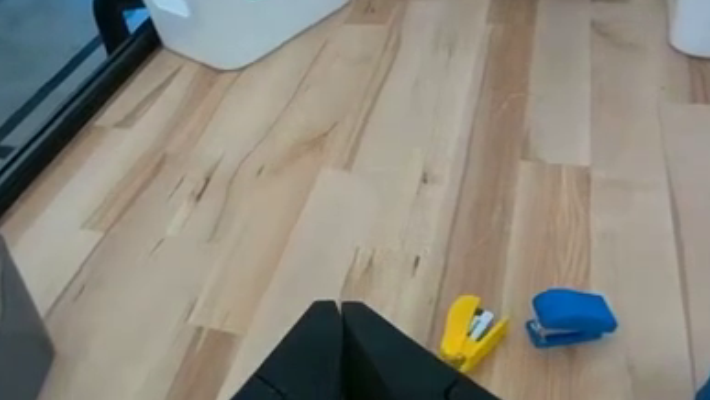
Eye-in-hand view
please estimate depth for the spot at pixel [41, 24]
107.3 inches

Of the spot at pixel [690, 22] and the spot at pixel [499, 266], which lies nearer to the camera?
the spot at pixel [499, 266]

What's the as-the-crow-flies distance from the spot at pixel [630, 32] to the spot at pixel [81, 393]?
19.9 inches

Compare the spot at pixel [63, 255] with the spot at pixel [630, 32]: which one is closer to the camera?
the spot at pixel [63, 255]

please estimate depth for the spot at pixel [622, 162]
16.2 inches

